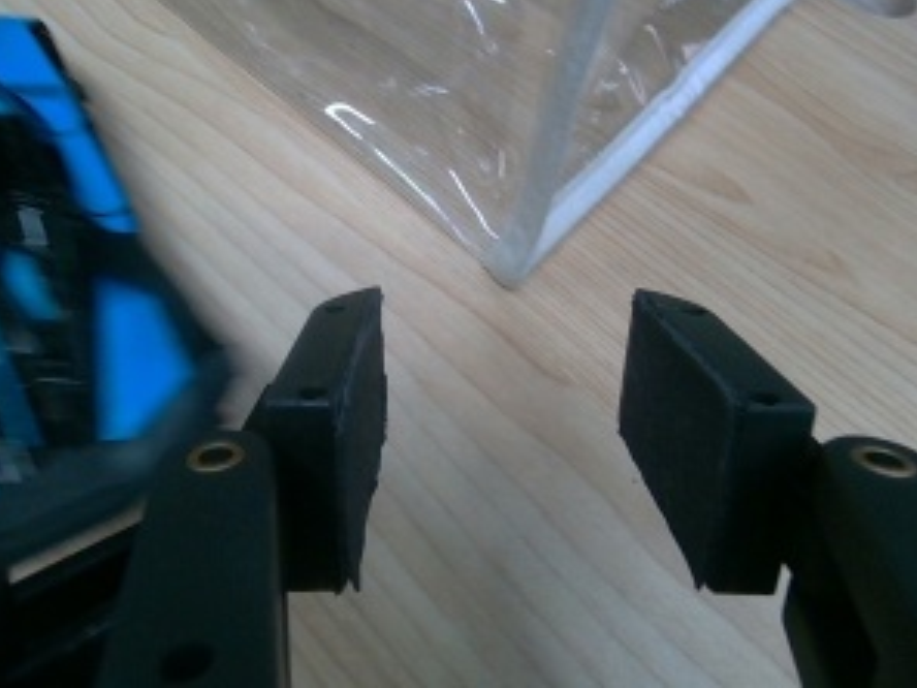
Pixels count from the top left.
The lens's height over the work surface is 141mm.
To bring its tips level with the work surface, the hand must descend 43mm.
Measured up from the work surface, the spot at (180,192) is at 0mm.
